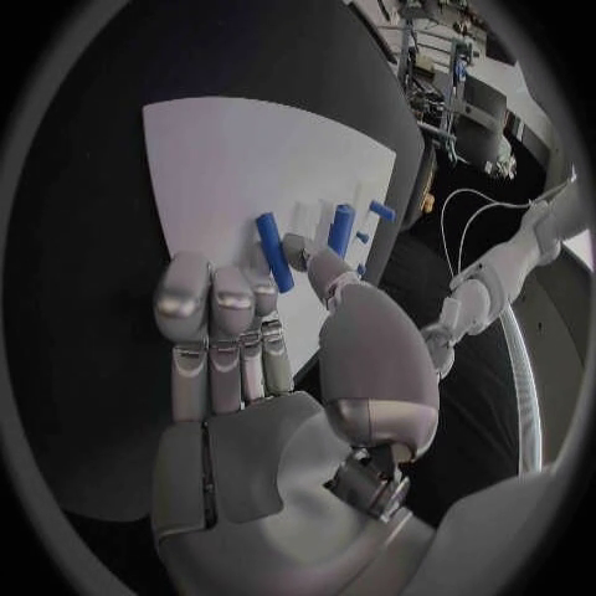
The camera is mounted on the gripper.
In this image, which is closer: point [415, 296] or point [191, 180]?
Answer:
point [191, 180]
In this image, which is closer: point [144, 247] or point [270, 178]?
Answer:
point [144, 247]
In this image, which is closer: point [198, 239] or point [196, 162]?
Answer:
point [196, 162]
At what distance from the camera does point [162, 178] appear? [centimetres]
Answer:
~6.3 centimeters
